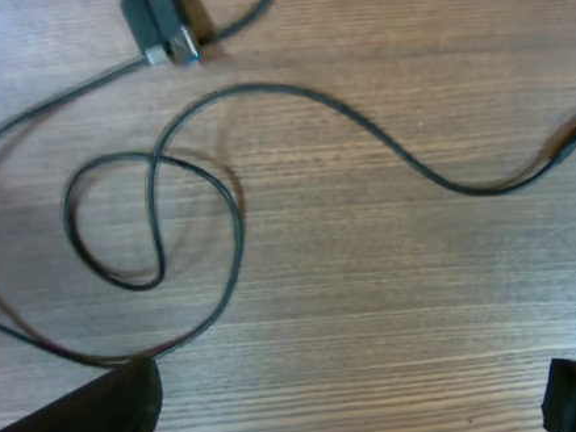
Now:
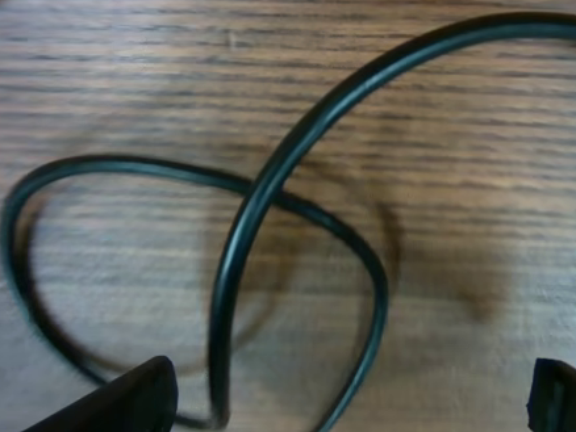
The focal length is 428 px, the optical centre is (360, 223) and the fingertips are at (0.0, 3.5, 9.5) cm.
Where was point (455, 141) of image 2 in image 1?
[249, 135]
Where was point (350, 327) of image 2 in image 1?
[228, 231]
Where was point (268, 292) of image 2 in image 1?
[186, 217]
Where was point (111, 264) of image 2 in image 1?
[112, 213]
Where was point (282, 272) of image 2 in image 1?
[190, 206]
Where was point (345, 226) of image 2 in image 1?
[204, 171]
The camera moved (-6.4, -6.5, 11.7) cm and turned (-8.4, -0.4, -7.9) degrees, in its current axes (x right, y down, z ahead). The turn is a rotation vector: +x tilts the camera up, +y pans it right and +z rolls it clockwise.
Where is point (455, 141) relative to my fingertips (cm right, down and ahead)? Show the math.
In image 1: (249, 135)
Lens distortion: small
With the camera's turn undone = (249, 135) rotated by (8.4, 0.4, 7.9) degrees = (265, 52)
Disparity in x = 265 − 455 = -190 px
Pixels from centre = 265 − 360 = -95 px
Depth = (focal length × move right − pixels from centre × move ahead) ÷ disparity = (428 × (-6.4) − (-95) × 11.7) ÷ (-190) = (-2739.2 − (-1111.5)) ÷ (-190) = -1627.7 ÷ (-190) = 8.6 cm
Right of the camera = (x − centre x) × depth ÷ focal length = (455 − 360) × 8.6 ÷ 428 = 1.9 cm
Down from the camera = (y − centre y) × depth ÷ focal length = (141 − 223) × 8.6 ÷ 428 = -1.6 cm
From the fingertips = (right, down, depth) − fingertips = (1.9, -1.6, 8.6) − (0.0, 3.5, 9.5) = (1.9, -5.1, -0.9) cm
Between the fingers? no
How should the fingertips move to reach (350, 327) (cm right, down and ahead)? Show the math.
In image 1: (228, 231)
Lens distortion: small
With the camera's turn undone = (228, 231) rotated by (8.4, 0.4, 7.9) degrees = (234, 150)
Disparity in y = 150 − 327 = -177 px
Pixels from centre = 150 − 223 = -73 px
Depth = (focal length × move down − pixels from centre × move ahead) ÷ disparity = (428 × (-6.5) − (-73) × 11.7) ÷ (-177) = (-2782 − (-854.1)) ÷ (-177) = -1927.9 ÷ (-177) = 10.9 cm
Right of the camera = (x − centre x) × depth ÷ focal length = (350 − 360) × 10.9 ÷ 428 = -0.3 cm
Down from the camera = (y − centre y) × depth ÷ focal length = (327 − 223) × 10.9 ÷ 428 = 2.6 cm
From the fingertips = (right, down, depth) − fingertips = (-0.3, 2.6, 10.9) − (0.0, 3.5, 9.5) = (-0.3, -0.9, 1.4) cm
Between the fingers? no
